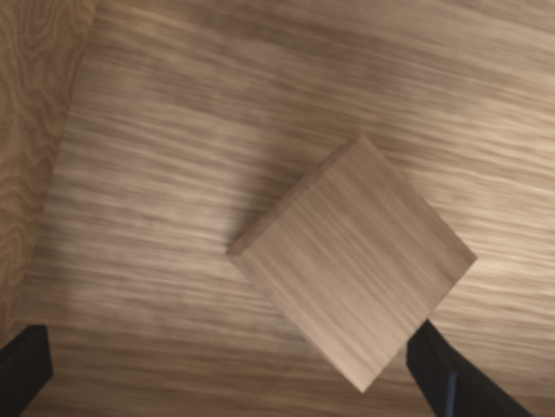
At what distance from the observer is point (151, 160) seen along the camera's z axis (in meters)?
0.132

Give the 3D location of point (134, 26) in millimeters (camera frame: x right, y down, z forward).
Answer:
(-48, -61, 135)

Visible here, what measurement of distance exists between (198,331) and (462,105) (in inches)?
4.96

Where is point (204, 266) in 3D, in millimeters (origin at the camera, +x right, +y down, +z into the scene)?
(-24, 19, 131)

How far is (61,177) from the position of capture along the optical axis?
126mm

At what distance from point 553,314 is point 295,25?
0.140 meters

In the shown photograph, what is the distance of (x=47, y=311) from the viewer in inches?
4.79

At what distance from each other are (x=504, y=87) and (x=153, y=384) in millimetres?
156

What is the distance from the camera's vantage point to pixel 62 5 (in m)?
0.110

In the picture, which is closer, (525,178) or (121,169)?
(121,169)

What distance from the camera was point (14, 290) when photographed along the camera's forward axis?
0.116 metres

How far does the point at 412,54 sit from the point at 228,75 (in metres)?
0.062

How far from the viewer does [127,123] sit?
132 mm

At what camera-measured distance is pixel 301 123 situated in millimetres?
142

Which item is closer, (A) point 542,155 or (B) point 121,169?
(B) point 121,169

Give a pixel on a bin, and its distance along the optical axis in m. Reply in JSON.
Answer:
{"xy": [216, 143], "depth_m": 0.136}

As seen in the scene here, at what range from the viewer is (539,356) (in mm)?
148

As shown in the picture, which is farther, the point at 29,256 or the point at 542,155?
the point at 542,155

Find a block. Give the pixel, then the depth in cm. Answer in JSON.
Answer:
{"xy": [352, 258], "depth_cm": 9.4}
